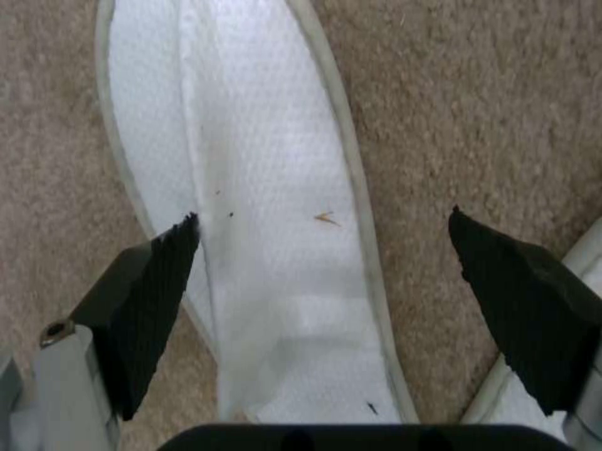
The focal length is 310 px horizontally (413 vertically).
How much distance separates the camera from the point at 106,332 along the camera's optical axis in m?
0.069

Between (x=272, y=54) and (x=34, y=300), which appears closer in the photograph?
(x=272, y=54)

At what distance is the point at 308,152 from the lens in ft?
0.439

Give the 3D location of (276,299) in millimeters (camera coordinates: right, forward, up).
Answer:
(-12, 153, -27)

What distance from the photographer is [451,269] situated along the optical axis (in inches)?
5.84

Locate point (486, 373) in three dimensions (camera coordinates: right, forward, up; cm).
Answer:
(9.5, 15.6, -5.6)

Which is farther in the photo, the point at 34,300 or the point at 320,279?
the point at 34,300

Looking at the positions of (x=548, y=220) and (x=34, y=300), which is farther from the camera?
(x=34, y=300)

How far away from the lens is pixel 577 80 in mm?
120

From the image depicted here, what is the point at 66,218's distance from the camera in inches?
7.07

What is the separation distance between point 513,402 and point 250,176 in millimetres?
146

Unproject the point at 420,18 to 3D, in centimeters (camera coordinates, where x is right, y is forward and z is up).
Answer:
(4.9, 12.5, 6.4)

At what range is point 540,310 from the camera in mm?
81

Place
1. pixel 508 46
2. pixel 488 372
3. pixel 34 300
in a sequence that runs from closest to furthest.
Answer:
pixel 508 46, pixel 488 372, pixel 34 300

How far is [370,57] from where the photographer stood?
0.132 meters

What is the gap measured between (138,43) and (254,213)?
2.98 inches

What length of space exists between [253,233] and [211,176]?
0.090 ft

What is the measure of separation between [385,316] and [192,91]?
119 millimetres

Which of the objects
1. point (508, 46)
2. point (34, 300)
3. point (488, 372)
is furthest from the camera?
point (34, 300)

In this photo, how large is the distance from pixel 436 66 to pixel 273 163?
76mm

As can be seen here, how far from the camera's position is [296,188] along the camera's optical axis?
0.139 meters

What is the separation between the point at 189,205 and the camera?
14.7 centimetres

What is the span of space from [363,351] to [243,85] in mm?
110
